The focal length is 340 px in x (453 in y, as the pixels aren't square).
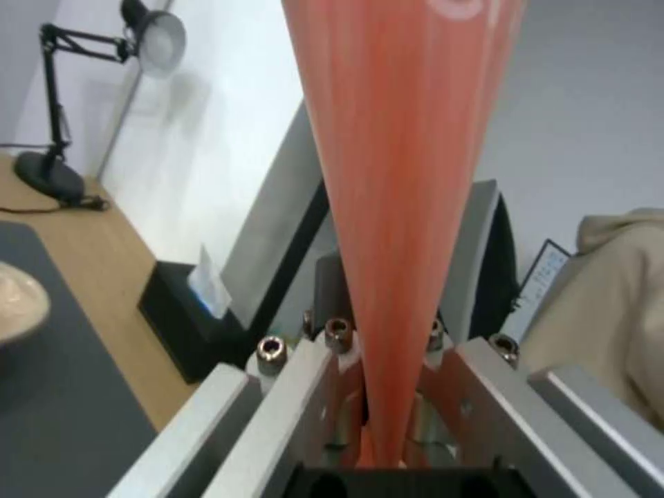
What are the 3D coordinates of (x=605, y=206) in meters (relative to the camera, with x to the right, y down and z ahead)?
(1.810, -0.211, 2.200)

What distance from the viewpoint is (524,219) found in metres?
2.362

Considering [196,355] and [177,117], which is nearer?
[196,355]

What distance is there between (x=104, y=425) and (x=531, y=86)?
2775mm

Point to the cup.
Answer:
(402, 172)

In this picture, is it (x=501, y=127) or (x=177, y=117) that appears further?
(x=501, y=127)

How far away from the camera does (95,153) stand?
3.416 ft

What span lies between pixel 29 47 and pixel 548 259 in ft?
8.557

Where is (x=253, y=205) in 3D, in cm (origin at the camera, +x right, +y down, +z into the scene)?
(-20.0, -8.1, 84.5)

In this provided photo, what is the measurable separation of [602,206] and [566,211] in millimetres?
209

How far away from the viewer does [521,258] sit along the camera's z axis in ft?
7.697

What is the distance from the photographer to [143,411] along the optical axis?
0.588 m

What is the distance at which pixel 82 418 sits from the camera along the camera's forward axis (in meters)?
0.515

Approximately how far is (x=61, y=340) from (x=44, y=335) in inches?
0.99

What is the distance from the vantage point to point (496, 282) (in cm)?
154.5

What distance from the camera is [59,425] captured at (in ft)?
1.601

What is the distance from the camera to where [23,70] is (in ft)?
3.693

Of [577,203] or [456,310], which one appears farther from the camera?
[577,203]
